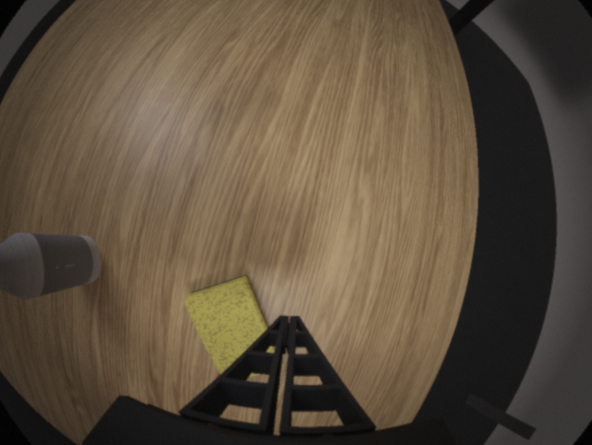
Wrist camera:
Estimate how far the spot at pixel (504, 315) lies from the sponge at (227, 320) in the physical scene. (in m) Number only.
2.397
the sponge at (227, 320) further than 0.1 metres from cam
Yes.
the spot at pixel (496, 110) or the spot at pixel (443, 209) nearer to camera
spot at pixel (443, 209)
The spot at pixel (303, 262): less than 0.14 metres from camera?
No.
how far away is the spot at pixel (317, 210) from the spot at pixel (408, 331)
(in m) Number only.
0.189
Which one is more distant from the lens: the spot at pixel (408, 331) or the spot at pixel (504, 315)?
spot at pixel (504, 315)
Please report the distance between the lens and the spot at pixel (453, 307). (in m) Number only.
0.240
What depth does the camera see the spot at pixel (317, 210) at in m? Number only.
0.214
